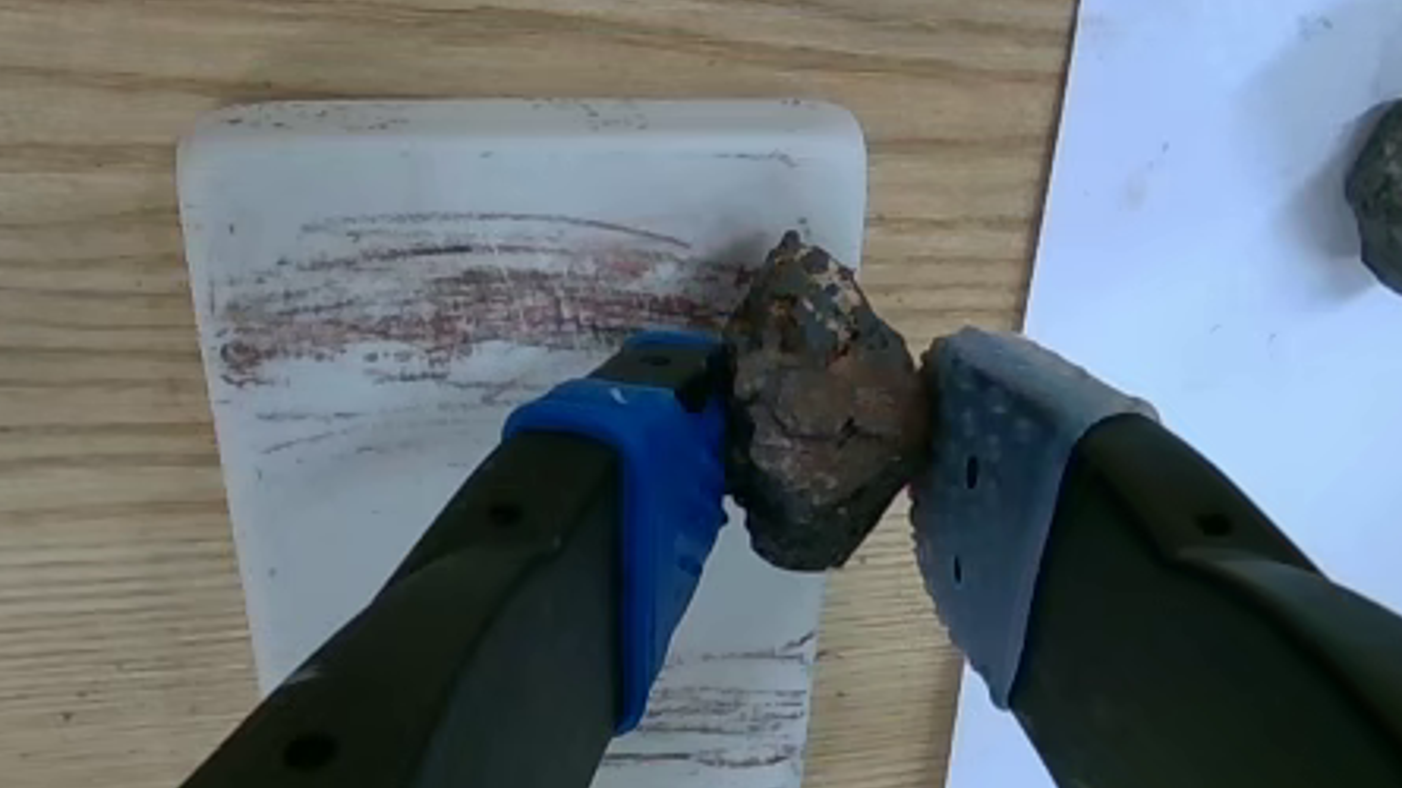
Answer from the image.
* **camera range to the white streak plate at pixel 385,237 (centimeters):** 11.0
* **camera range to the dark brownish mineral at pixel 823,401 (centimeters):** 13.4
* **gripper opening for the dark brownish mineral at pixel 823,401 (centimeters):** 2.3
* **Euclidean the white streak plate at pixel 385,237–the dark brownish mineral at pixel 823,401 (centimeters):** 5.0
